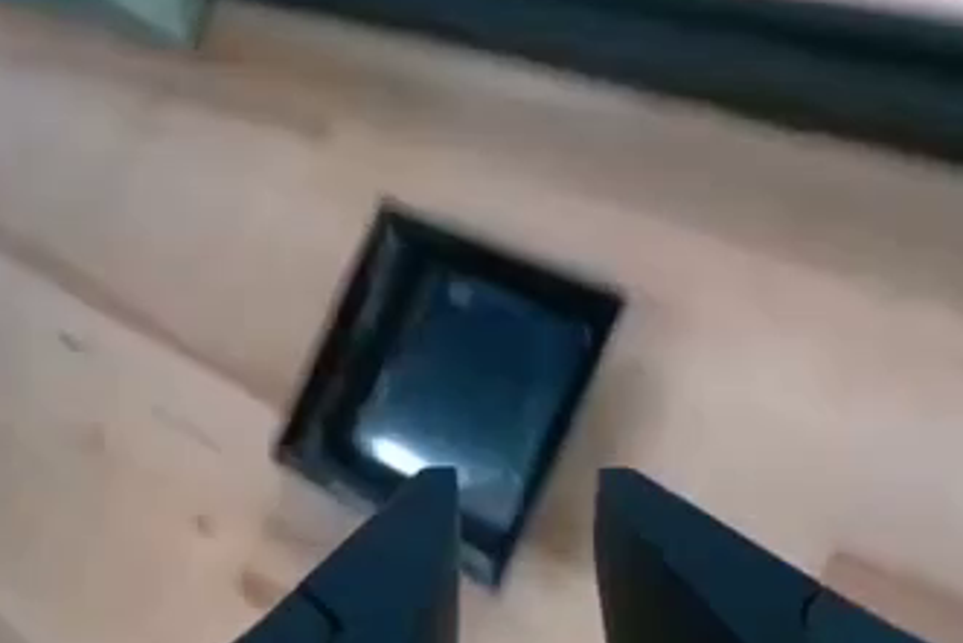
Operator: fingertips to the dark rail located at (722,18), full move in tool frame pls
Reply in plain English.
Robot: The TCP reaches the dark rail located at (722,18) after a tool-frame translation of 4.2 centimeters right, 5.0 centimeters up and 9.7 centimeters forward.
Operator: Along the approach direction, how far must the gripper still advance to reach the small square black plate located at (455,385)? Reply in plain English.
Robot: Ignoring sideways offset, the small square black plate located at (455,385) is ahead of the fingertips along the approach axis by 9.0 centimeters.
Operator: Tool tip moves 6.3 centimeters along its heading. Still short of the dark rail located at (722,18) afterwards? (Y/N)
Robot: Y.
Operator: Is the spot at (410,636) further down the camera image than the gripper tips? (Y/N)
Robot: Y.
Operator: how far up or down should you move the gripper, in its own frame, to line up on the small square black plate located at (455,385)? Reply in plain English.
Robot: For the arm to point straight at the small square black plate located at (455,385), its up/down shift in the gripper's own frame is 2.4 centimeters down.
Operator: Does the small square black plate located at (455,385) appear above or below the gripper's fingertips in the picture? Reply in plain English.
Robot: In the picture, the small square black plate located at (455,385) is above the gripper's fingertips.
